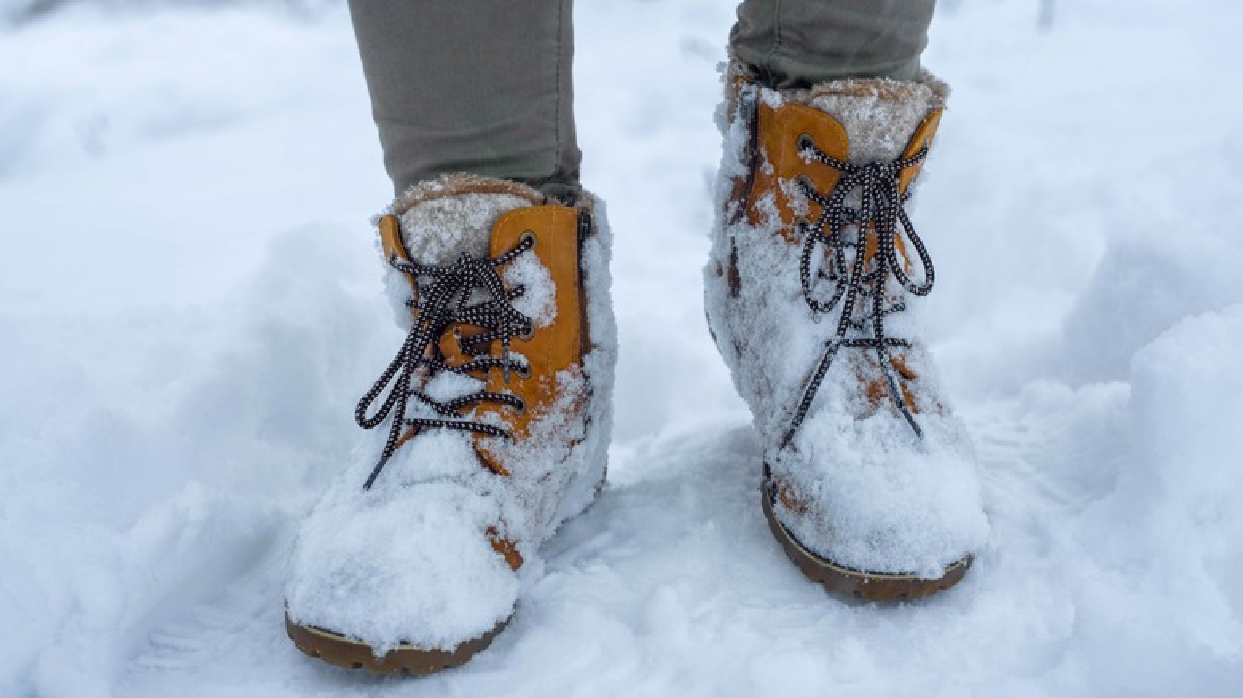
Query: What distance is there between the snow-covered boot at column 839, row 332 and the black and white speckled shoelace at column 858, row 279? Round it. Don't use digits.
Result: three centimetres
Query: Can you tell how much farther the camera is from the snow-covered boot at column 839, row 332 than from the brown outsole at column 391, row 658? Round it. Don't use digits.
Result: eight centimetres
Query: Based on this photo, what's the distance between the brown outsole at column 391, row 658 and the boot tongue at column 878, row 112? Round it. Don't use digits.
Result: thirty-five centimetres
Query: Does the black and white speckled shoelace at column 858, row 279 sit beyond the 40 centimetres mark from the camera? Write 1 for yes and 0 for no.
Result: 1
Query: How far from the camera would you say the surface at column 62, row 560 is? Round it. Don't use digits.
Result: fifty-nine centimetres
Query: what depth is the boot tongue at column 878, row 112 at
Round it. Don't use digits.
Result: sixty-two centimetres
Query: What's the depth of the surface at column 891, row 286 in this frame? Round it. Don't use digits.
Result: sixty-six centimetres
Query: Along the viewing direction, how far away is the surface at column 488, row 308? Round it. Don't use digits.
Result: sixty-three centimetres
